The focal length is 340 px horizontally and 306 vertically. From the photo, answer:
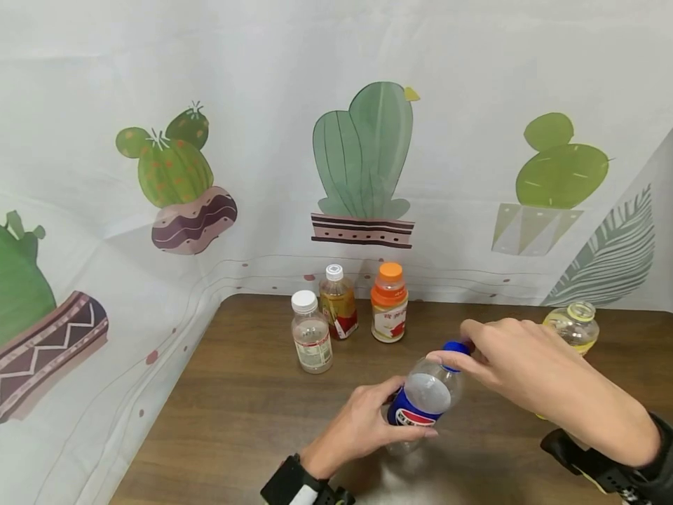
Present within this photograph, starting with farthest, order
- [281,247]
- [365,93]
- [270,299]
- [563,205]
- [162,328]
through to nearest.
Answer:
[270,299]
[281,247]
[162,328]
[563,205]
[365,93]

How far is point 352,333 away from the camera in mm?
691

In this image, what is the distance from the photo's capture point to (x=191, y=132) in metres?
0.496

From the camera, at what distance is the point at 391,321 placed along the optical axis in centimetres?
61.7

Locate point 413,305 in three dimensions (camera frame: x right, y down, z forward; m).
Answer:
(0.171, 0.132, 0.745)

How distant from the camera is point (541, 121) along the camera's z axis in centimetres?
45.2

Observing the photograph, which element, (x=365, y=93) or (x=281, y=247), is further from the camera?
(x=281, y=247)

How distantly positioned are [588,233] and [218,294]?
74.3cm

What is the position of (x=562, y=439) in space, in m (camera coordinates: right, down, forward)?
(0.197, 0.181, 0.289)

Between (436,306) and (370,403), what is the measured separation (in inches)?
15.09

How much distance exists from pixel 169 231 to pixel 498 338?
0.517 m

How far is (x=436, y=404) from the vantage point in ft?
1.273

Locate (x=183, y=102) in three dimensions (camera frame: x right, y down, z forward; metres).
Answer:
(-0.212, -0.231, 0.471)

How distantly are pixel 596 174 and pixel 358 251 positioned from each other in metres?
0.400

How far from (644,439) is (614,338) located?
495 mm

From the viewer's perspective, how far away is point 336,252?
67.3 centimetres

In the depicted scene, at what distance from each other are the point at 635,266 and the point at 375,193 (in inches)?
19.92

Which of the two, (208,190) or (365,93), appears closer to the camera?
(365,93)

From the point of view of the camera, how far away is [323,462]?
373mm

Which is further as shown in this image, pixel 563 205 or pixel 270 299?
pixel 270 299

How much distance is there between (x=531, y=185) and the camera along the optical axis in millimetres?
514

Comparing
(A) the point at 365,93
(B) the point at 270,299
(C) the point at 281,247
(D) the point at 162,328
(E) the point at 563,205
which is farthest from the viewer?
(B) the point at 270,299

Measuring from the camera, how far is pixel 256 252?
0.703m
